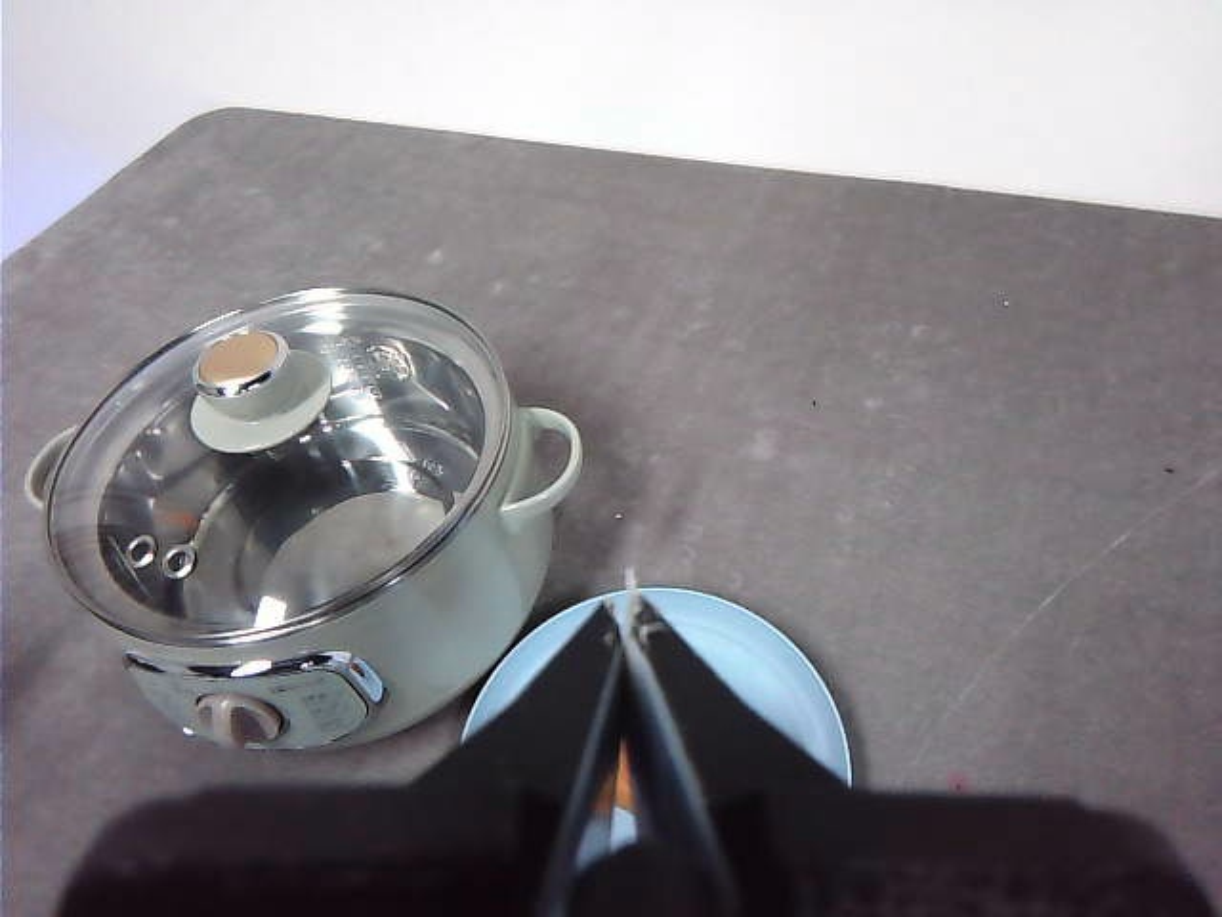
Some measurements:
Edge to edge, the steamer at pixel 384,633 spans 228 mm.
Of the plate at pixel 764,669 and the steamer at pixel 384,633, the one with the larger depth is the plate.
